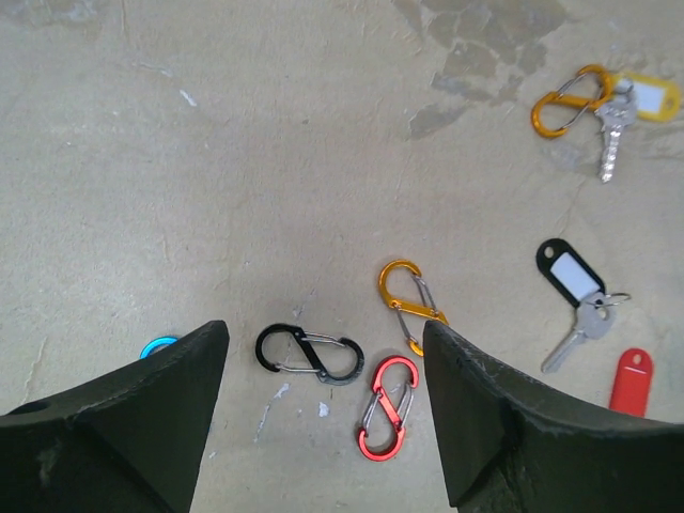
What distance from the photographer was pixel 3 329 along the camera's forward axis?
0.171 meters

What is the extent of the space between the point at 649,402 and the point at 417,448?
0.140m

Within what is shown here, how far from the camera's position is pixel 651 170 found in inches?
9.30

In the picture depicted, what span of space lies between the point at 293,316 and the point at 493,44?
175 mm

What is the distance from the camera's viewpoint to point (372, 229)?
0.666ft

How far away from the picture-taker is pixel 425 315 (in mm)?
203

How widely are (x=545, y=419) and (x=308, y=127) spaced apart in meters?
0.168

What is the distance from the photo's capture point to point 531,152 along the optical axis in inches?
8.70

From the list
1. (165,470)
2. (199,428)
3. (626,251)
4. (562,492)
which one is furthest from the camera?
(626,251)

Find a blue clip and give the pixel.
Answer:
(158,344)

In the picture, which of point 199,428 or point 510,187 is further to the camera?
point 510,187

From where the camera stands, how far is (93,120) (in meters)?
0.179

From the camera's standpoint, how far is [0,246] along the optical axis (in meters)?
0.171

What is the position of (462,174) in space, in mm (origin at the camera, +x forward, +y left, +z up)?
(213, -59, 44)

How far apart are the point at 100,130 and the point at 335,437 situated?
175 millimetres

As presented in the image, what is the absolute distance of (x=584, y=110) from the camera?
225 millimetres

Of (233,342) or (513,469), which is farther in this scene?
(233,342)

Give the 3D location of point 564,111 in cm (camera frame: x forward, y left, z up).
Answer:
(22.5, -11.9, 8.1)
